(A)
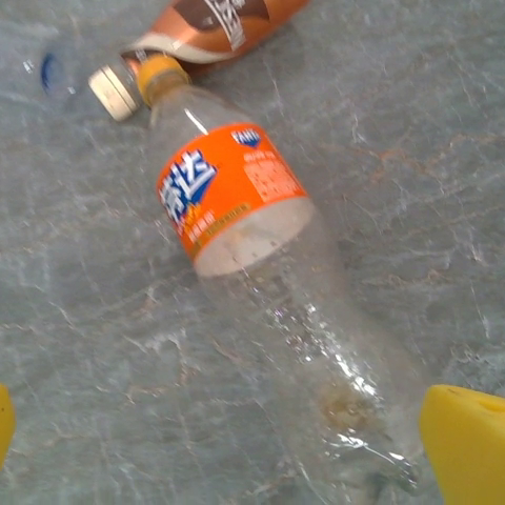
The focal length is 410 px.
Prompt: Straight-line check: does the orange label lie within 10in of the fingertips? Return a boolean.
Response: True

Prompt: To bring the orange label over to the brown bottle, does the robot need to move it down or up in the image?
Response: up

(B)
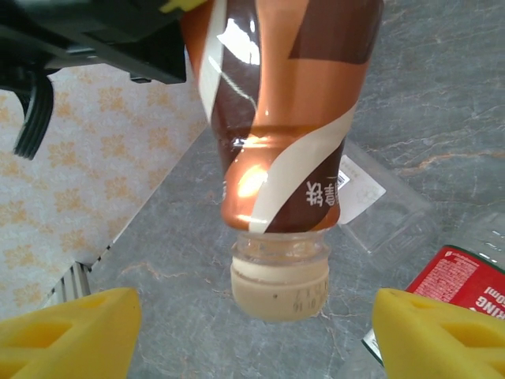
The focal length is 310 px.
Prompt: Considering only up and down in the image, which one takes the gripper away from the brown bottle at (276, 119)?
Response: down

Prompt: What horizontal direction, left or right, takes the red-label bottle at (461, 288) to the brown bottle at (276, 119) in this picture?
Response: left

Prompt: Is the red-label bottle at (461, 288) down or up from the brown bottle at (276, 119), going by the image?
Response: down

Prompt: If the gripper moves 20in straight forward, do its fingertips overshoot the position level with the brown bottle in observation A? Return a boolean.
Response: True

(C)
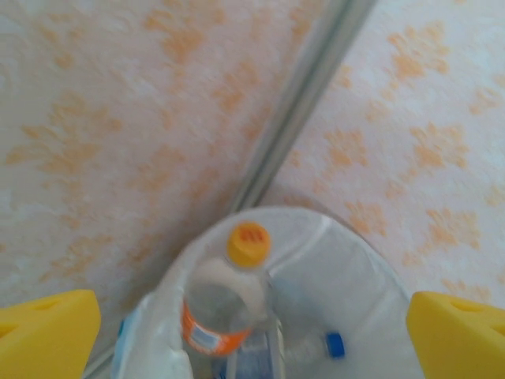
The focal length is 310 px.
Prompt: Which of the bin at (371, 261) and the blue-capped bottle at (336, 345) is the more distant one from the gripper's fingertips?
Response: blue-capped bottle

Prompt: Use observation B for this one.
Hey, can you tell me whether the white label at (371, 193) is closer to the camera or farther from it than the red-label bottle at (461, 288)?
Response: farther

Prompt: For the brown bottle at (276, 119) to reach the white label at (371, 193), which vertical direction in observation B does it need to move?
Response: down

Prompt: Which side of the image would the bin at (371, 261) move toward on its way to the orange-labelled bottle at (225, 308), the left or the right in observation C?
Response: left

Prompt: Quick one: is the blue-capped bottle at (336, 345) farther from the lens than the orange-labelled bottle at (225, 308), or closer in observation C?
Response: farther

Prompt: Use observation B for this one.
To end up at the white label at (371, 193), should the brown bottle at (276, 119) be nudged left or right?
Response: right

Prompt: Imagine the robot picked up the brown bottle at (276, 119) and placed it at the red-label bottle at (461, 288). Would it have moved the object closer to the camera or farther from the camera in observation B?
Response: farther

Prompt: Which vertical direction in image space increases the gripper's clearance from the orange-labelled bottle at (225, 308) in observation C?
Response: up

